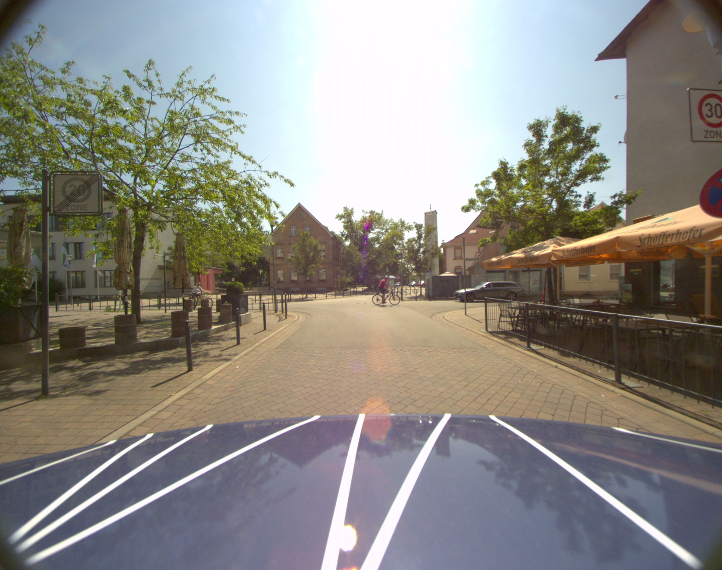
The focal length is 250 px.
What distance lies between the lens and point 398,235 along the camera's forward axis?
4221cm

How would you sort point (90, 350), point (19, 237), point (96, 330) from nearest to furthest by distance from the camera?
point (90, 350) < point (19, 237) < point (96, 330)

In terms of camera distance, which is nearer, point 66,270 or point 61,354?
point 61,354

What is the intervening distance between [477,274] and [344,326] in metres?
17.3

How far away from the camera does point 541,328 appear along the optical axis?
6.56 m

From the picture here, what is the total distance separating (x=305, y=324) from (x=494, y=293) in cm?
1433

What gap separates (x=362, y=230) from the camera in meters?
47.6

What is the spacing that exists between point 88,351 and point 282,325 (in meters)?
5.05

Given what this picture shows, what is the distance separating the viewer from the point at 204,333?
6990 millimetres

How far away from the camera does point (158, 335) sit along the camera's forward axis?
7130 mm

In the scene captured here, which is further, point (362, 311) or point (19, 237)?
point (362, 311)

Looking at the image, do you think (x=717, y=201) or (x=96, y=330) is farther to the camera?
(x=96, y=330)

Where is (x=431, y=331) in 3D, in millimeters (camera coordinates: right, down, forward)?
(2333, 1474, 8635)

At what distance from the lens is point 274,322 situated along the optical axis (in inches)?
406

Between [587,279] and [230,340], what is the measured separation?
2754 cm

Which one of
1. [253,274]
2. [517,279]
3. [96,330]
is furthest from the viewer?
[253,274]

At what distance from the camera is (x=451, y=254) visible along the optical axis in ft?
133

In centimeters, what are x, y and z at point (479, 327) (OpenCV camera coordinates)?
(422, 142, 916)

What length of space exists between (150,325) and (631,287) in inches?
761

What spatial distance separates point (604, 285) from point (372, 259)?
31755 mm

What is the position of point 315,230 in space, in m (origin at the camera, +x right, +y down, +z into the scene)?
(-8.16, -9.92, 44.02)

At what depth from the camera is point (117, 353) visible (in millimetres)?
5379

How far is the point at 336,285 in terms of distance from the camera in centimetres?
4633
